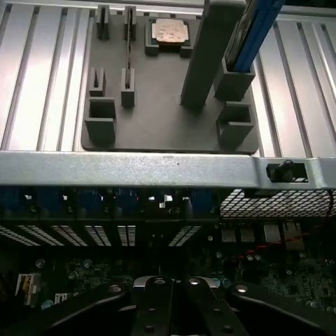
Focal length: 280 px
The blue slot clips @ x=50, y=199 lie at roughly 14.3 cm from the camera.
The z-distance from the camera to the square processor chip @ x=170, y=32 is 37.6 cm.
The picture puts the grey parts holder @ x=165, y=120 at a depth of 33.7 cm.
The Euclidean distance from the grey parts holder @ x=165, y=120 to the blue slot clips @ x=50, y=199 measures 21.5 cm.
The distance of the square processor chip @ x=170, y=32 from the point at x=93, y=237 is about 30.0 cm.
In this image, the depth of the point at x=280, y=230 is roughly 24.7 cm.
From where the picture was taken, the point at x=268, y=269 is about 25.8 cm away.
